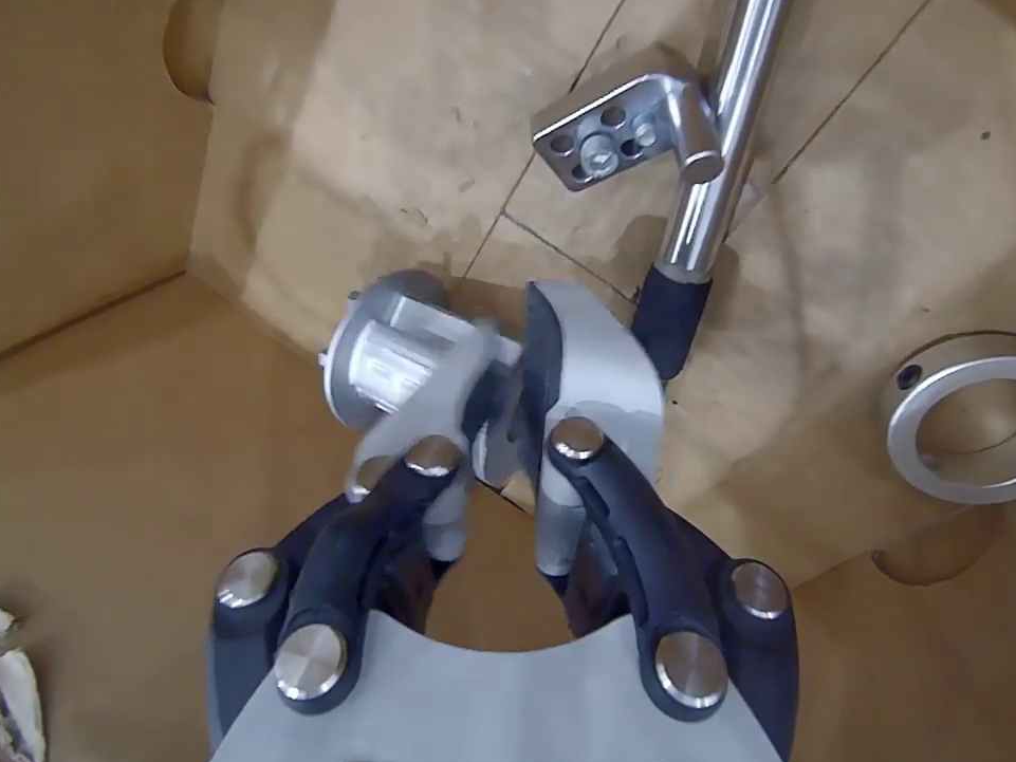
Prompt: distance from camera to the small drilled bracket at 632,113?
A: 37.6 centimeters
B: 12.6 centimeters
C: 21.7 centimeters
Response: B

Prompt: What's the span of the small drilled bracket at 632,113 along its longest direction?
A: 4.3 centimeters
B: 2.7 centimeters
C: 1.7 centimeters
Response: A

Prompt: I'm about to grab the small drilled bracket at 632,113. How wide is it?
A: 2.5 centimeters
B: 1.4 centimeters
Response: A

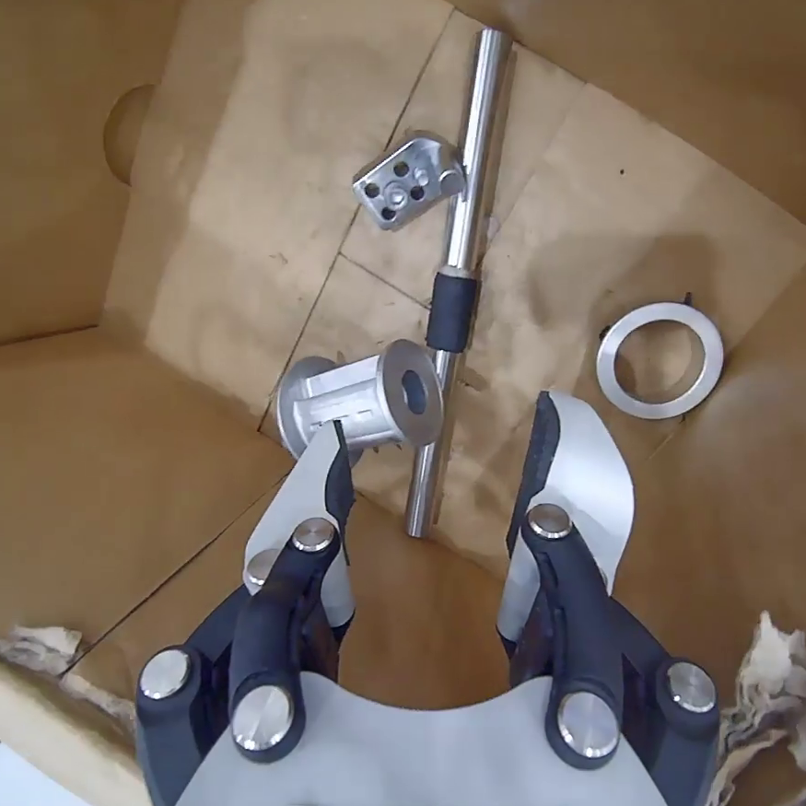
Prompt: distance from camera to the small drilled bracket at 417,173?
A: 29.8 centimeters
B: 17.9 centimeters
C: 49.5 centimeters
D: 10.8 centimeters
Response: B

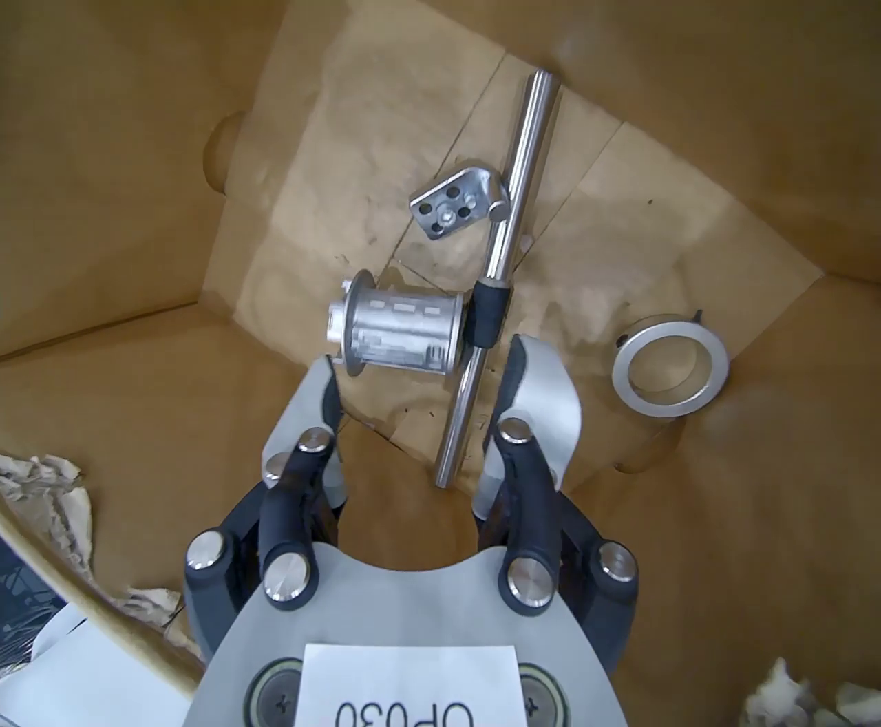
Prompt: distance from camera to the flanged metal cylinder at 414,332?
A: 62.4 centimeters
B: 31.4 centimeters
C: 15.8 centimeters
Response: C

